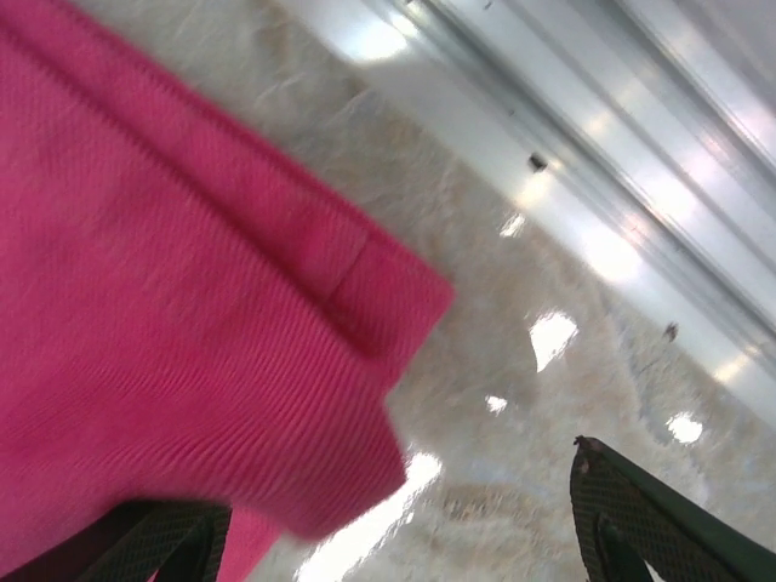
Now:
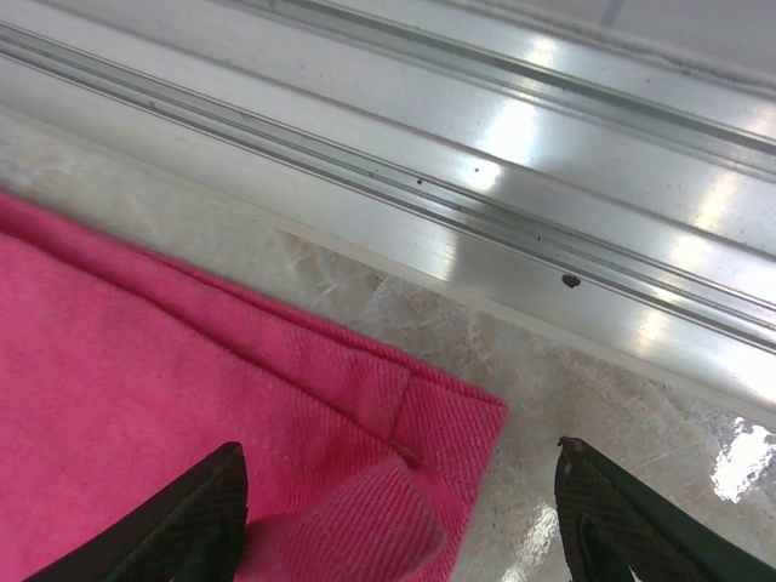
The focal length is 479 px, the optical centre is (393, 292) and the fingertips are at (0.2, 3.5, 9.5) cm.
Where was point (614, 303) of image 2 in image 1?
[571, 201]
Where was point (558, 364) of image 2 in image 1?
[517, 238]
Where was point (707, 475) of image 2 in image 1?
[600, 367]
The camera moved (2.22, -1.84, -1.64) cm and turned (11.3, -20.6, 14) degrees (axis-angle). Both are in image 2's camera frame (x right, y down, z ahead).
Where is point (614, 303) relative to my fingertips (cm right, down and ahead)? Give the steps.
In image 1: (571, 201)
Lens distortion: small
Without the rotation = (571, 201) rotated by (-11.3, 20.6, -14) degrees = (773, 216)
Disparity in x = 773 − 614 = 159 px
Pixels from centre = 773 − 393 = 380 px
Depth = (focal length × move right − pixels from centre × move ahead) ÷ disparity = (479 × 2.22 − 380 × (-1.64)) ÷ 159 = (1063.38 − (-623.2)) ÷ 159 = 1686.58 ÷ 159 = 10.6 cm
Right of the camera = (x − centre x) × depth ÷ focal length = (614 − 393) × 10.6 ÷ 479 = 4.9 cm
Down from the camera = (y − centre y) × depth ÷ focal length = (303 − 292) × 10.6 ÷ 479 = 0.2 cm
Offset = (right, down, depth) − fingertips = (4.9, 0.2, 10.6) − (0.2, 3.5, 9.5) = (4.7, -3.3, 1.1) cm
Between the fingers? no
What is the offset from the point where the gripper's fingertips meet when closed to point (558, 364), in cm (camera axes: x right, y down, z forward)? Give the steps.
In image 1: (517, 238)
Lens distortion: small
Without the rotation = (517, 238) rotated by (-11.3, 20.6, -14) degrees = (717, 275)
Disparity in x = 717 − 558 = 159 px
Pixels from centre = 717 − 393 = 324 px
Depth = (focal length × move right − pixels from centre × move ahead) ÷ disparity = (479 × 2.22 − 324 × (-1.64)) ÷ 159 = (1063.38 − (-531.36)) ÷ 159 = 1594.74 ÷ 159 = 10.0 cm
Right of the camera = (x − centre x) × depth ÷ focal length = (558 − 393) × 10.0 ÷ 479 = 3.4 cm
Down from the camera = (y − centre y) × depth ÷ focal length = (364 − 292) × 10.0 ÷ 479 = 1.5 cm
Offset = (right, down, depth) − fingertips = (3.4, 1.5, 10.0) − (0.2, 3.5, 9.5) = (3.2, -2.0, 0.5) cm
Between the fingers? maybe
